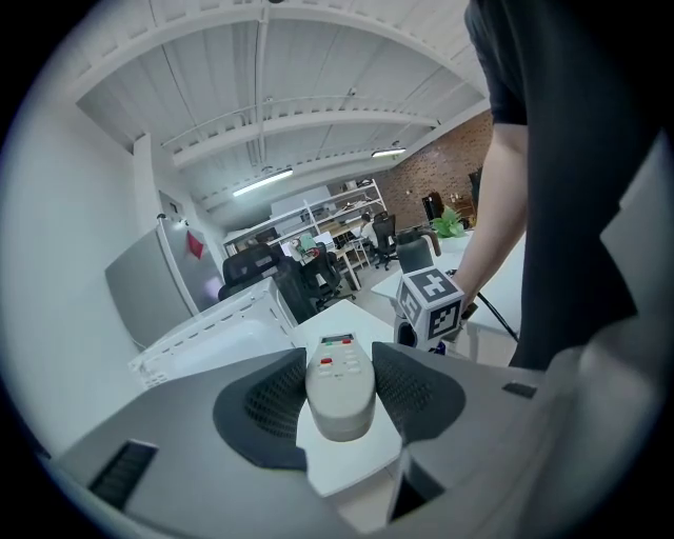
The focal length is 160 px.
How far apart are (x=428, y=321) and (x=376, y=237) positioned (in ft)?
9.525

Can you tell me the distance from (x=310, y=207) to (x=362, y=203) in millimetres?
1360

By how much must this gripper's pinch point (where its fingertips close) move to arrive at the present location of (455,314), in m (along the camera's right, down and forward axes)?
(0.152, 0.012, 0.075)

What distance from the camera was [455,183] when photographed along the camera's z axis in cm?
340.8

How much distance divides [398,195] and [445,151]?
6.790ft

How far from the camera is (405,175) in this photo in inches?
174.73

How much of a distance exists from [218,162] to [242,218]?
5.877 ft

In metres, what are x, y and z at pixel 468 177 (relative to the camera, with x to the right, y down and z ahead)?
(3.286, -2.284, 3.048)

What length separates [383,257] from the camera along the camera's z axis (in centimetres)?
330.9

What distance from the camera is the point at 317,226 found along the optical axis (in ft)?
11.375

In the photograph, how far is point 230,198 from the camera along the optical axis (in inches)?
109.38

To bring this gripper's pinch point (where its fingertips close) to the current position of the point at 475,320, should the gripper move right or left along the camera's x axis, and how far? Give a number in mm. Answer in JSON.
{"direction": "right", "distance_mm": 339}

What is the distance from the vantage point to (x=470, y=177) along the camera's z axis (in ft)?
9.443

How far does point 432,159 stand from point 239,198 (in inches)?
202.03

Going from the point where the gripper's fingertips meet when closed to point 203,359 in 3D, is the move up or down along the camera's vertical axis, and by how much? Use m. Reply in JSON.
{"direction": "down", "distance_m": 0.133}

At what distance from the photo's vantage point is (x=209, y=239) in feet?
7.596

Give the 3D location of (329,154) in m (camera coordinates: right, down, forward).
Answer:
(-0.236, -2.690, 3.308)

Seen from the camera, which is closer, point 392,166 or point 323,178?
point 323,178

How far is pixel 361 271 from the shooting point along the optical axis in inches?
144.56

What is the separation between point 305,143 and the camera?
2542 mm

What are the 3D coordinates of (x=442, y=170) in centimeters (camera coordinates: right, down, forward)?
(285.8, -267.3, 350.2)

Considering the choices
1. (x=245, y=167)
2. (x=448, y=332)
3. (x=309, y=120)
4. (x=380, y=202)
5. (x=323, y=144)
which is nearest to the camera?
(x=448, y=332)

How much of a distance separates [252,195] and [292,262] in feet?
10.521

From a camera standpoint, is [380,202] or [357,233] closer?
[357,233]

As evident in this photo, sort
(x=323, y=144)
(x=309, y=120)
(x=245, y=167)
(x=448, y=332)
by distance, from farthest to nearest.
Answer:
(x=323, y=144) → (x=245, y=167) → (x=309, y=120) → (x=448, y=332)

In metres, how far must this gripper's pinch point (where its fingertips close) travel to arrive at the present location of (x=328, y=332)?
0.471

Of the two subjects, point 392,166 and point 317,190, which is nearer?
point 317,190
